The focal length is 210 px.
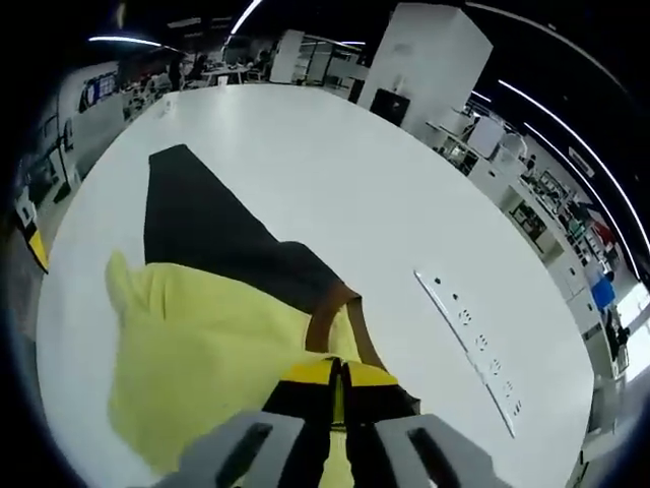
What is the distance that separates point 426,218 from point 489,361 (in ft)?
0.861

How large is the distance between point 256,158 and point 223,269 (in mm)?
246

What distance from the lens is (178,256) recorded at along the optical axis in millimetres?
180

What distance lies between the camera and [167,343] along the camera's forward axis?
12.2 centimetres

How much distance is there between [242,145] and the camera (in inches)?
14.17

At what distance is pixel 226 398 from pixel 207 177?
11.90 inches

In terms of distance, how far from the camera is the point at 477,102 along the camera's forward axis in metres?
3.295

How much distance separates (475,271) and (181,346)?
0.404 metres

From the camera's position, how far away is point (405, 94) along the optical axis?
1781 millimetres

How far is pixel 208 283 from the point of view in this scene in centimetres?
17.5

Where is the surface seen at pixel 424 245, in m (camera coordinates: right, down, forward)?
(0.134, -0.022, 0.305)

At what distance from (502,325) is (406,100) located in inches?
95.66

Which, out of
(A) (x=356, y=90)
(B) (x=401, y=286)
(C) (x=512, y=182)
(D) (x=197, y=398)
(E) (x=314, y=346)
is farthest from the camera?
(A) (x=356, y=90)

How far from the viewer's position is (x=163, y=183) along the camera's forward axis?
0.239 metres

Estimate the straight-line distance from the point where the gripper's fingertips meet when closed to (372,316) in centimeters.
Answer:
8.3

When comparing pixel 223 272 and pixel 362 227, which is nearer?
pixel 223 272

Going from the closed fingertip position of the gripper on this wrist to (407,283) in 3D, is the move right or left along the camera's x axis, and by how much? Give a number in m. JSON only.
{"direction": "right", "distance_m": 0.076}

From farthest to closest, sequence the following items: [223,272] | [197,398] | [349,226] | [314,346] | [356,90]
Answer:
[356,90] → [349,226] → [223,272] → [314,346] → [197,398]

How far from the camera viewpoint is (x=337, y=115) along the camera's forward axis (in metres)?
0.694

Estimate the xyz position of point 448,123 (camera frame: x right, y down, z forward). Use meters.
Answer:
(1.172, -1.422, 1.669)

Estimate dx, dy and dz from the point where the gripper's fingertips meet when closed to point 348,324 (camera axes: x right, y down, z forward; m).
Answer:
(0.001, 0.002, 0.056)

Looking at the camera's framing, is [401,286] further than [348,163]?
No

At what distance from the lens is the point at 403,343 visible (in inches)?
7.70

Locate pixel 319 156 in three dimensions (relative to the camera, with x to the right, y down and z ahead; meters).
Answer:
(-0.032, -0.211, 0.397)

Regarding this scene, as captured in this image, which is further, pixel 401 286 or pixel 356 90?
pixel 356 90

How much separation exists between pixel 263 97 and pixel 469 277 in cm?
103.0

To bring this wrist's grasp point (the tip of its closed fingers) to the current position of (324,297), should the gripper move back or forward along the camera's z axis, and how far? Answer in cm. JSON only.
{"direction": "forward", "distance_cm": 6.7}
